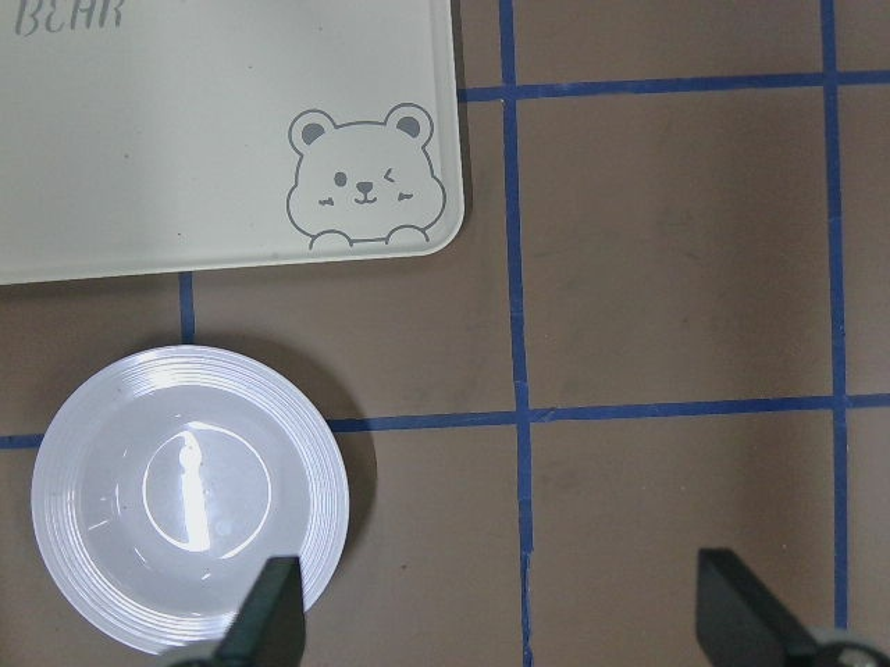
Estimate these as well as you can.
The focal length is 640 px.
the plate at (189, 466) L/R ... left
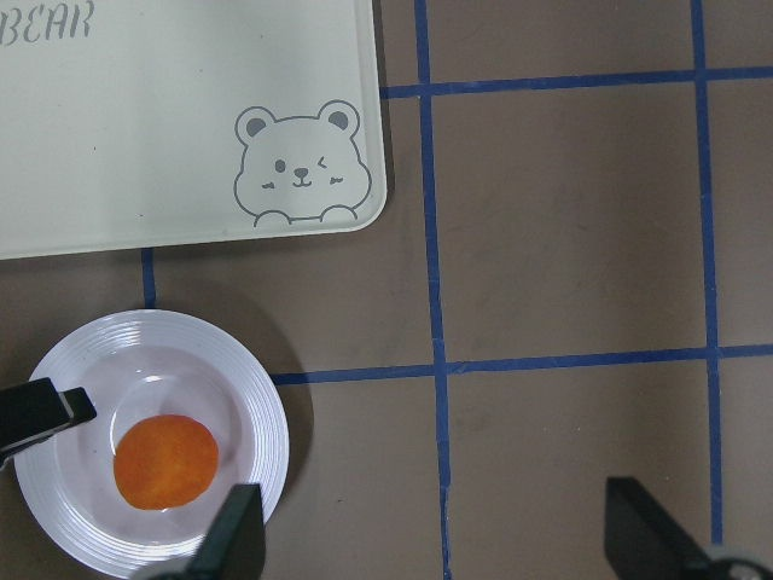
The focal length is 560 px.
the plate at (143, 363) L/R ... left
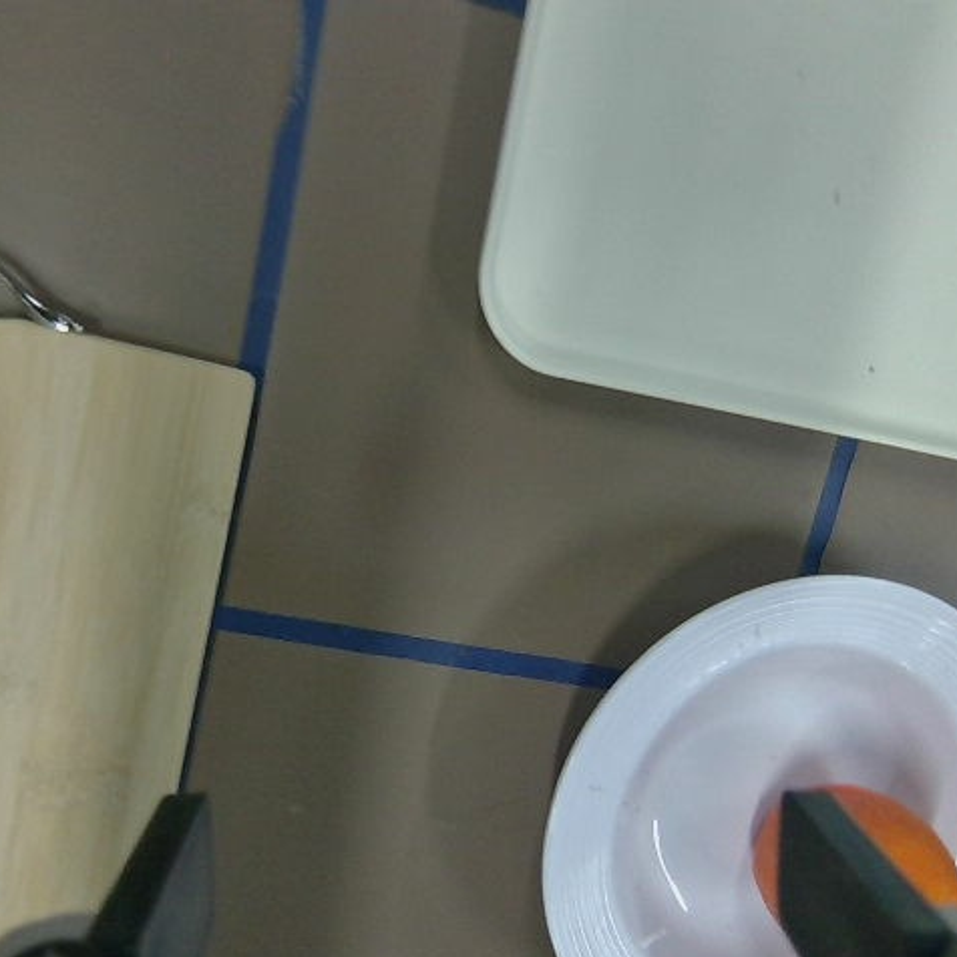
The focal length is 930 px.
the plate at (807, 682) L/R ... right
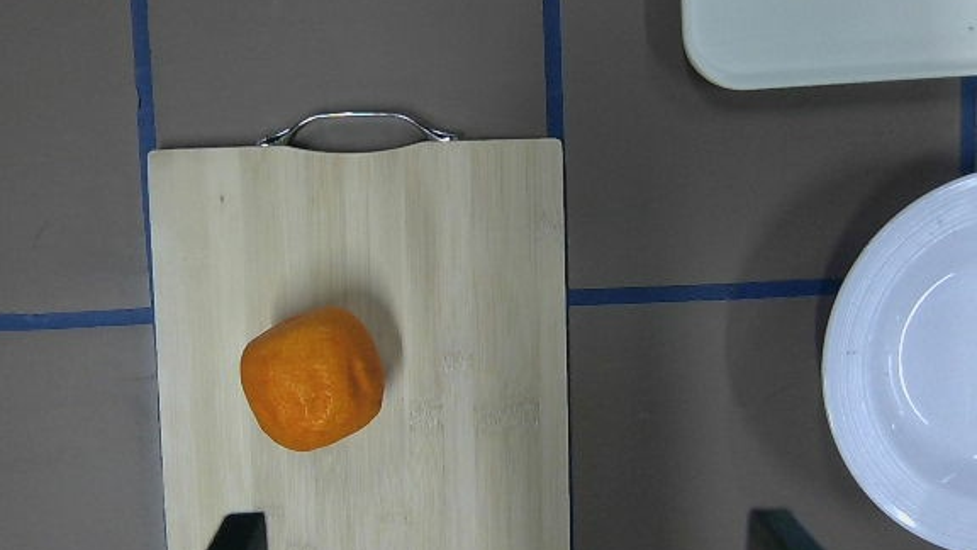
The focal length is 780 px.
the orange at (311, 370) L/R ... left
